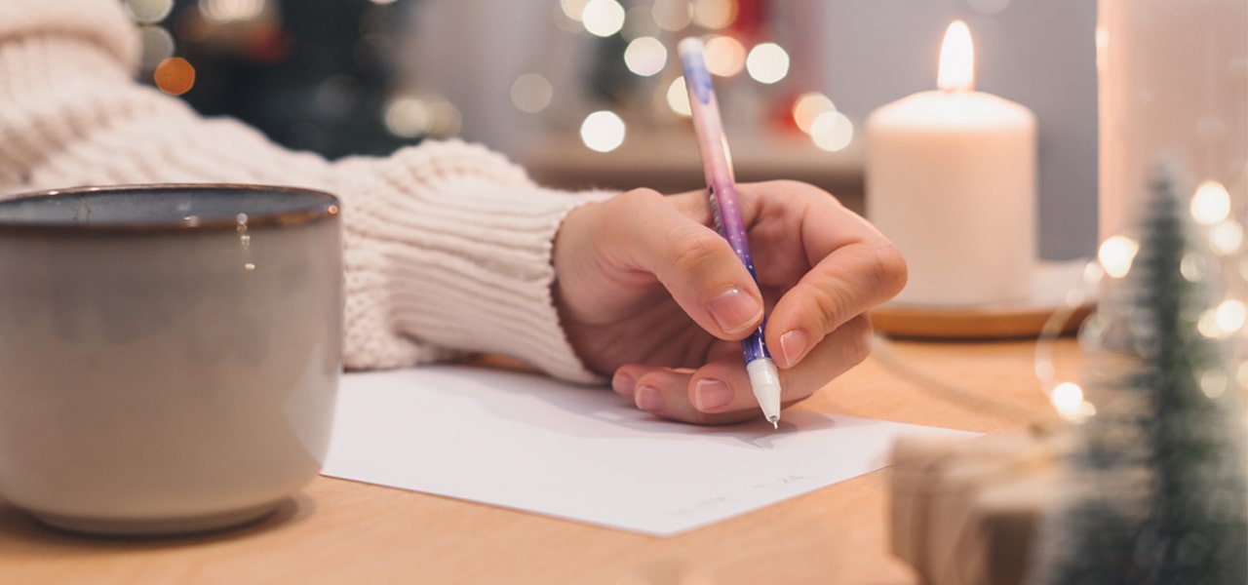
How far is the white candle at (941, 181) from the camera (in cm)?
74.9
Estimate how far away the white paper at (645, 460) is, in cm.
47.0
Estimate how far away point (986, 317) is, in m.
0.714
